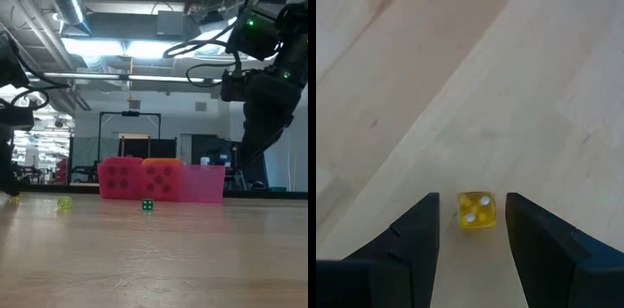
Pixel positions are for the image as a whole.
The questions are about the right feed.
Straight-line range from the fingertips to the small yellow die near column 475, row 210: 5 millimetres.
